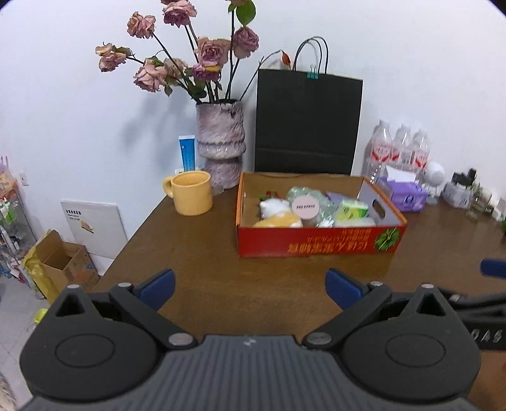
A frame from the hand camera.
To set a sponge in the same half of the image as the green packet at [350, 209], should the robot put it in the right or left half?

Right

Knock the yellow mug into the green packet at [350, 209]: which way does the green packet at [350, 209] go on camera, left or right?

Right

